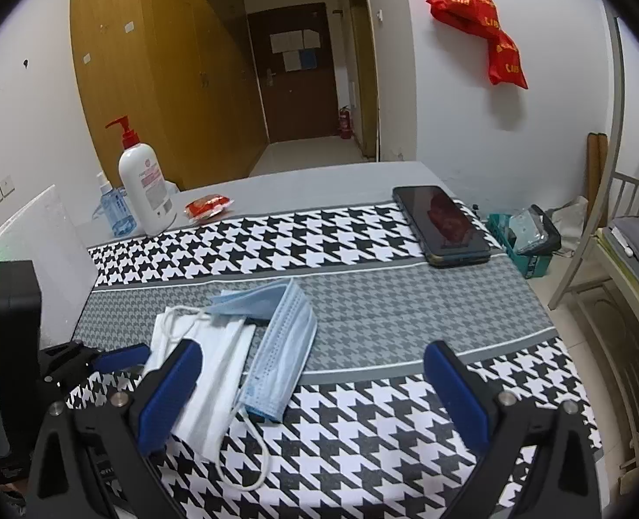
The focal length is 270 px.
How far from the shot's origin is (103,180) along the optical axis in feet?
1.105

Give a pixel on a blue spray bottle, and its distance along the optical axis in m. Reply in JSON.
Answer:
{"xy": [113, 208], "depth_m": 0.368}

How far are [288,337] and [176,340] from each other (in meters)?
0.114

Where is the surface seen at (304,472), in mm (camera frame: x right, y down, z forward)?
(-8, 129, 124)

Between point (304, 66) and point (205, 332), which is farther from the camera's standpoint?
point (304, 66)

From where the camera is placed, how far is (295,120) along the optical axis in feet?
11.163

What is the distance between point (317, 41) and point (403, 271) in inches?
148.29

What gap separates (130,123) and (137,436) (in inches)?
65.64

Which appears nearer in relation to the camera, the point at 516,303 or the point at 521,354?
the point at 521,354

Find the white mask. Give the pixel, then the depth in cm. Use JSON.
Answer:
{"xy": [211, 369], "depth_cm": 18.0}

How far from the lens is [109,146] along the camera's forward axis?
1.147 metres

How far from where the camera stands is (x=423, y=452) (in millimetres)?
124

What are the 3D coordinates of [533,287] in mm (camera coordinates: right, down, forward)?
(1153, 144, 1092)

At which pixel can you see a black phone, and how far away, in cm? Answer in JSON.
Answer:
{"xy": [443, 225], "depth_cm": 28.1}

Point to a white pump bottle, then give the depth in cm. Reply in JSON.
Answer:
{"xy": [143, 191], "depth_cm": 32.5}

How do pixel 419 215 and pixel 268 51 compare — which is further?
pixel 268 51

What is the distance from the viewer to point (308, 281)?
25.5cm

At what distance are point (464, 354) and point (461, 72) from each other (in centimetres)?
129.4

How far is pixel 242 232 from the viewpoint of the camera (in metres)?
0.338

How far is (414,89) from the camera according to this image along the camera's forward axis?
98.2 cm

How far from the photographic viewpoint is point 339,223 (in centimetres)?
32.8

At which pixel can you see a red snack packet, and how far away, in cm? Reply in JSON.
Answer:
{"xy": [206, 208], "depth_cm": 36.2}
